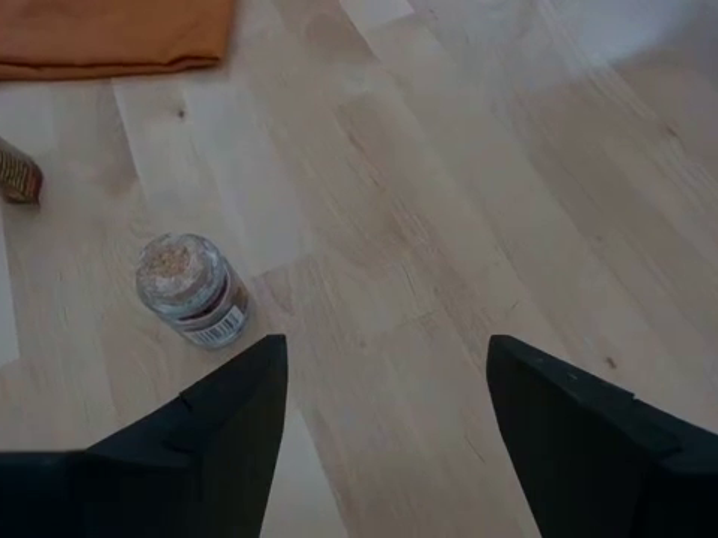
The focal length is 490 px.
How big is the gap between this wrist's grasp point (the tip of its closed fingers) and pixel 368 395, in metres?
0.132

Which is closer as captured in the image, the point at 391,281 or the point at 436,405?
the point at 436,405

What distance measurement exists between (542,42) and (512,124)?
0.248 ft

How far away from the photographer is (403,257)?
26.5 cm

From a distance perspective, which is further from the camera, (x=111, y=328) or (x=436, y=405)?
(x=111, y=328)

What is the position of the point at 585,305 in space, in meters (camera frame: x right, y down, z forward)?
(0.115, 0.019, 0.249)

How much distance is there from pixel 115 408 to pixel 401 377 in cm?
14.2

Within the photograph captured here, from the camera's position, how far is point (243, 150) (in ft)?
0.985

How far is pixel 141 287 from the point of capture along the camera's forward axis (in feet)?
0.661

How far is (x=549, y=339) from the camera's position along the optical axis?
24.2 centimetres

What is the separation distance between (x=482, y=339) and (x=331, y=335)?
0.076m

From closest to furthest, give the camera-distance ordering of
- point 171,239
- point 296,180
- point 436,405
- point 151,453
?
point 151,453 < point 171,239 < point 436,405 < point 296,180

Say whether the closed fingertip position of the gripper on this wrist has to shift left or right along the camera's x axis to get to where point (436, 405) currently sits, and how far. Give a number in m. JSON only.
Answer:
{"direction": "right", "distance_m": 0.029}

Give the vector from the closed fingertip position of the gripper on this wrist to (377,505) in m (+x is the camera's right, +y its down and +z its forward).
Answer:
(0.001, 0.086, 0.104)

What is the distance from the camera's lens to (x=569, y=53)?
32.4 cm

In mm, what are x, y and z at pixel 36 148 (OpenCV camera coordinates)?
(-211, -79, 309)

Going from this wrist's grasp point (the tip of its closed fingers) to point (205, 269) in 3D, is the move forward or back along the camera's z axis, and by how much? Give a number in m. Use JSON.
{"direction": "forward", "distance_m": 0.095}

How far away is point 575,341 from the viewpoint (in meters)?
0.242

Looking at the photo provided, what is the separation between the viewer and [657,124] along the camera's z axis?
296 mm

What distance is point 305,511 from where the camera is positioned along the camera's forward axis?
0.700 ft

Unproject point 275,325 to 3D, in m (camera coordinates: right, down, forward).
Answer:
(-0.043, 0.029, 0.251)

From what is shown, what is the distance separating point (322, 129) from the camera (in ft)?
0.999

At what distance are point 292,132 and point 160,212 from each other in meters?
0.095

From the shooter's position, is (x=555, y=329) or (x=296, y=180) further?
(x=296, y=180)

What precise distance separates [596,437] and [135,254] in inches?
10.32

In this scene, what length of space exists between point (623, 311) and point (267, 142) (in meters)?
0.222

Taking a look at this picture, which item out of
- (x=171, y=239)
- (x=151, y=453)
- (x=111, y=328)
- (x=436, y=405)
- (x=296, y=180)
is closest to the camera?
(x=151, y=453)
